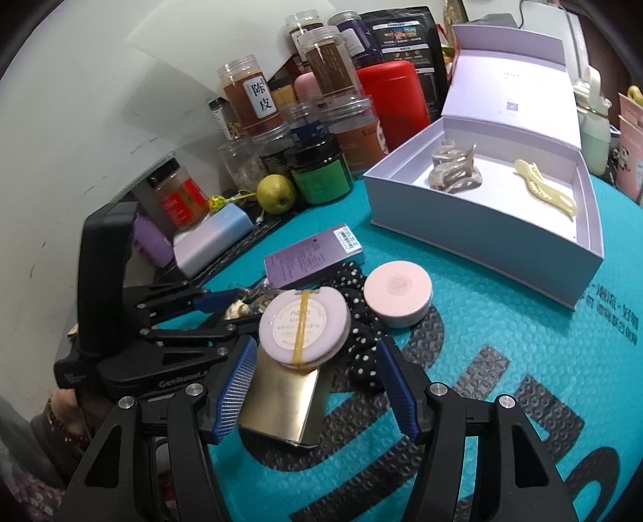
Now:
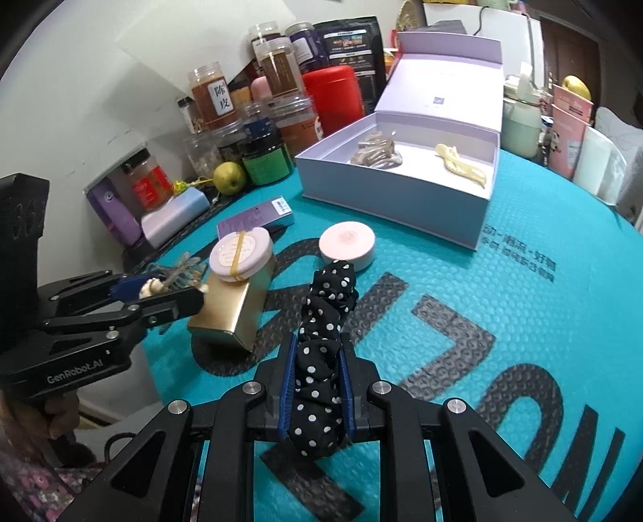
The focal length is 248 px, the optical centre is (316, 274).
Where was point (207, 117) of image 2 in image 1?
[245, 121]
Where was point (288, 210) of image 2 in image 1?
[357, 246]
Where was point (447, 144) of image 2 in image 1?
[527, 160]
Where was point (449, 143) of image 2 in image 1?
[528, 159]
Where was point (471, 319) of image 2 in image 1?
[566, 403]
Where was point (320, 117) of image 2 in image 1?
[381, 121]
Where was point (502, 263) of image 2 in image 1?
[597, 326]
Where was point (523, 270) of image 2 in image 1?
[614, 333]
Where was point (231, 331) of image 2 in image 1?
[296, 442]
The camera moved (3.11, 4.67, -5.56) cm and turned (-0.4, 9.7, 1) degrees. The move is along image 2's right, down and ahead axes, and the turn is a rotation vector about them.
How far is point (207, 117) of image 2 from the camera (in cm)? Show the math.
In image 1: (245, 121)
Lens distortion: too large to triangulate
Depth ≈ 31.8 cm
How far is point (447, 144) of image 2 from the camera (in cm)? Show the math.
In image 1: (527, 160)
Lens distortion: too large to triangulate
Depth ≈ 32.4 cm
